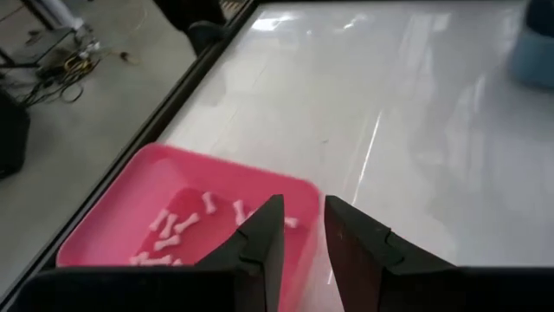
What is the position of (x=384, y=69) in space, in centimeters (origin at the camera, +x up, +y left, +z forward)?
(11.3, -13.4, 35.6)

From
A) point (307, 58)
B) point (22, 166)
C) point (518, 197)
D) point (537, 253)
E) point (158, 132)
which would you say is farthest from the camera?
point (22, 166)

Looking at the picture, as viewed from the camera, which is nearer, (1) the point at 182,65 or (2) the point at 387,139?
(2) the point at 387,139

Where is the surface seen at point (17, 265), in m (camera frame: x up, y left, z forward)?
(-0.514, 1.258, 1.336)

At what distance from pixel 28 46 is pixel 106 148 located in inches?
72.15

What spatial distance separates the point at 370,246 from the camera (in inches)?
2.65

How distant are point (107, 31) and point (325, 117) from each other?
317.3 centimetres

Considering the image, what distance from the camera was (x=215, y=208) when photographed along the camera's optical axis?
0.933ft

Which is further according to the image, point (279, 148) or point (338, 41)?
point (338, 41)

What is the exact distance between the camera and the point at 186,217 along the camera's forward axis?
0.286 metres

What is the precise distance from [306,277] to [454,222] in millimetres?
132

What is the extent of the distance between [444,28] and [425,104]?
0.148 metres

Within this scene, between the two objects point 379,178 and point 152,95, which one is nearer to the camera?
point 379,178

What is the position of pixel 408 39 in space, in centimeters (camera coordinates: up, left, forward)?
(16.3, -17.6, 38.1)

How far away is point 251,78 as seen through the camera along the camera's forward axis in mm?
403

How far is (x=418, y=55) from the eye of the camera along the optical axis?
35.8cm

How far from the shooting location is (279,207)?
0.303 feet

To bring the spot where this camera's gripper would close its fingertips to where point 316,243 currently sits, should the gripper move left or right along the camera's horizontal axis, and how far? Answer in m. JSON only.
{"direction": "right", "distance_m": 0.021}

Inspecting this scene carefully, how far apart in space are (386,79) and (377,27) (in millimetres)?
116

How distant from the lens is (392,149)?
0.938ft

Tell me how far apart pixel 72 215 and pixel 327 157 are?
28.5 centimetres

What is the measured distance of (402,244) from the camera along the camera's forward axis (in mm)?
67

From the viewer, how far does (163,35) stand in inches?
95.09

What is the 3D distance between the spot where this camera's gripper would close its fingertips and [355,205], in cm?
16.3

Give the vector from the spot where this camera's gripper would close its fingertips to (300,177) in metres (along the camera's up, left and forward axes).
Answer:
(0.000, -0.012, 0.180)

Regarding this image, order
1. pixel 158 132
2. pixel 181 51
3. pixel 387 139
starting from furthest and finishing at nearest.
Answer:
pixel 181 51 > pixel 158 132 > pixel 387 139

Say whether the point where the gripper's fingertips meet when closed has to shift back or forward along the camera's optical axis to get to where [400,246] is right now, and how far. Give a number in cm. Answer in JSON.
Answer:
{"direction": "back", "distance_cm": 4.3}
